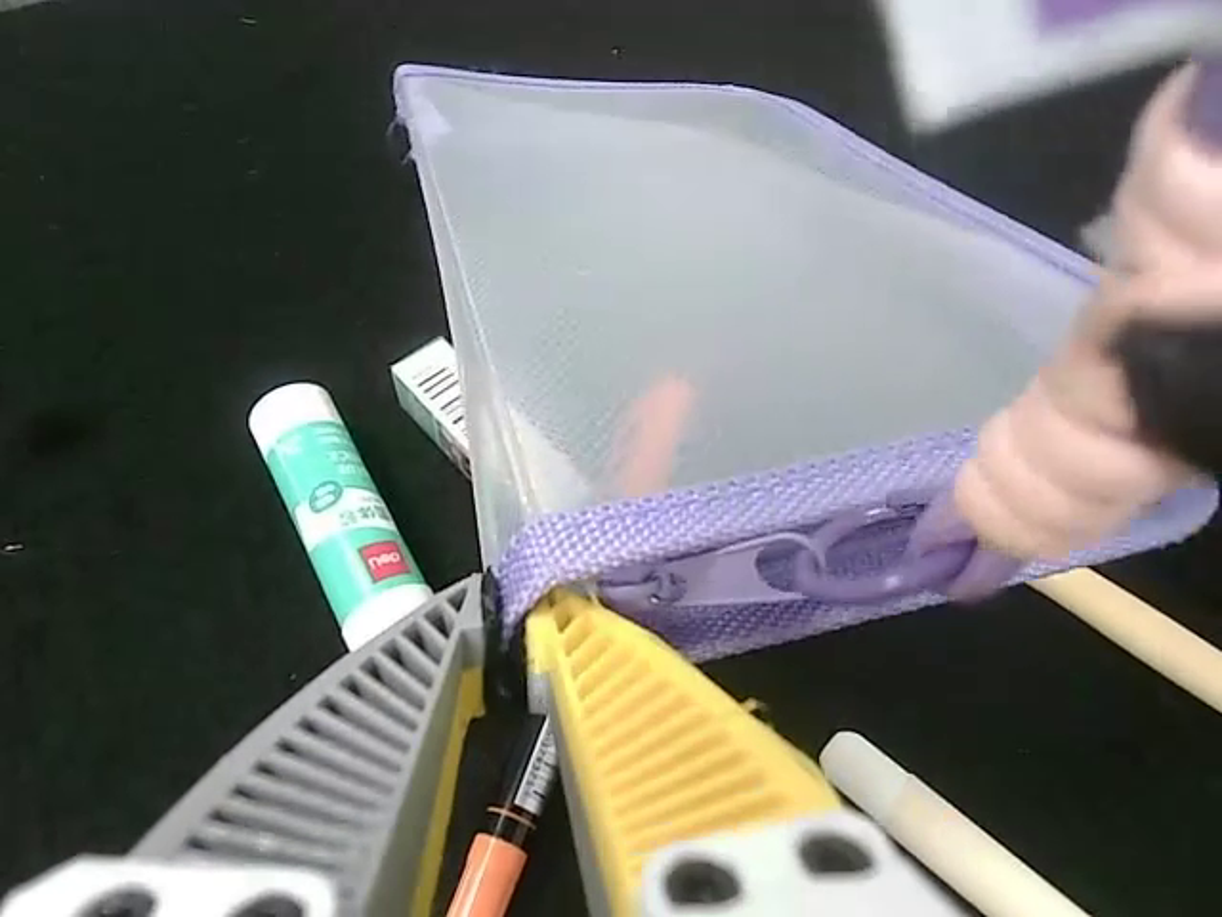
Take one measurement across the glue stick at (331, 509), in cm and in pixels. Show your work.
True span ≈ 1.9 cm
Endpoints: (296, 528), (375, 487)
Apparent span = √((375 − 296)² + (528 − 487)²) = 89 px
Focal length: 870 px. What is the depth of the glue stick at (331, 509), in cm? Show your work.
Distance = focal length × true span ÷ apparent span = 870 × 1.9 ÷ 89 = 18.6 cm
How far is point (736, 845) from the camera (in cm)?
7.5
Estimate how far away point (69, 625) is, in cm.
19.3
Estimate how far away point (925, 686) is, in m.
0.192
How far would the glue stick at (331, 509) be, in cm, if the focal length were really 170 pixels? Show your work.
Distance = focal length × true span ÷ apparent span = 170 × 1.9 ÷ 89 = 3.6 cm
